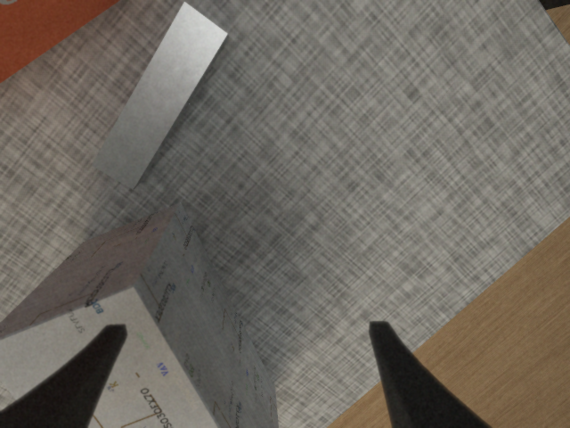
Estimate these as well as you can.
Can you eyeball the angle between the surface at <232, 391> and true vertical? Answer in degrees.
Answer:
roughly 0°
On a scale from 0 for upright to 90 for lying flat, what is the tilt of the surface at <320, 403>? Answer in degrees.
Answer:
roughly 90°
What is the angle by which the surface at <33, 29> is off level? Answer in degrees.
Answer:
roughly 90°
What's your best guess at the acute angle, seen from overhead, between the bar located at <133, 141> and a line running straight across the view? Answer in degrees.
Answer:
roughly 55°
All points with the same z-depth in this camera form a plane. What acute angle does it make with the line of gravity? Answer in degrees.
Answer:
roughly 71°
